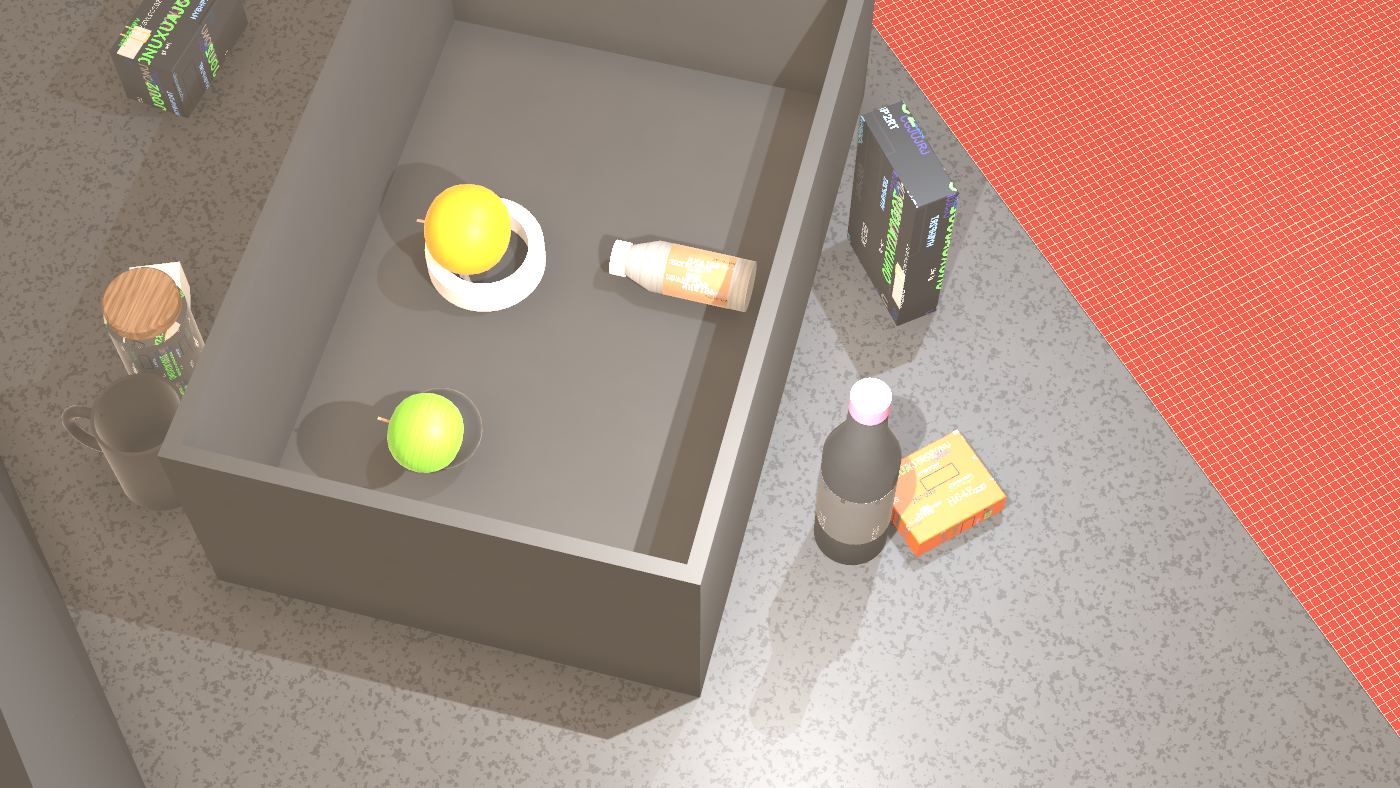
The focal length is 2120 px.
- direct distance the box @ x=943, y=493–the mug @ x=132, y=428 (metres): 0.7
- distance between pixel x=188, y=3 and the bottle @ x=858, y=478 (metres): 0.8
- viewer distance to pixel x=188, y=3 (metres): 1.9
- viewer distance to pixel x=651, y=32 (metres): 1.9
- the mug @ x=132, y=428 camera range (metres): 1.7
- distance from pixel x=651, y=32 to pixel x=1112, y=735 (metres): 0.7
